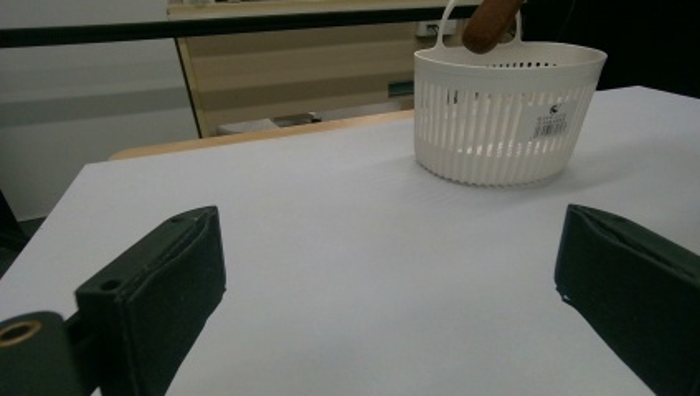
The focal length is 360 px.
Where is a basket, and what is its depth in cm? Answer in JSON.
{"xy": [507, 116], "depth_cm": 27.7}
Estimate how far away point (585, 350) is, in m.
0.171
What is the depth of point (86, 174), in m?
0.361
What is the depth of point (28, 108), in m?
1.146
